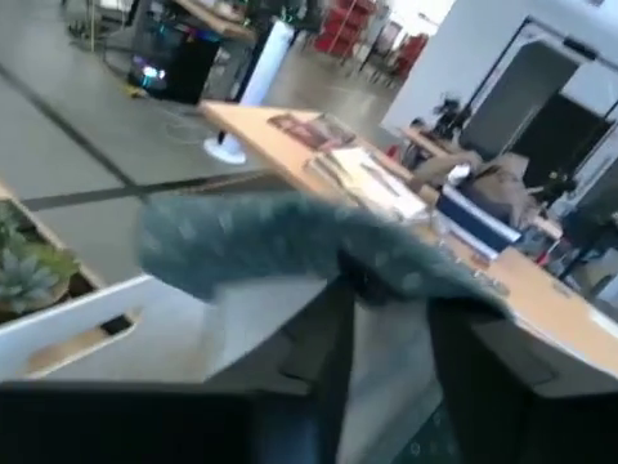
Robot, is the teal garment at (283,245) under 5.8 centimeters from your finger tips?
yep

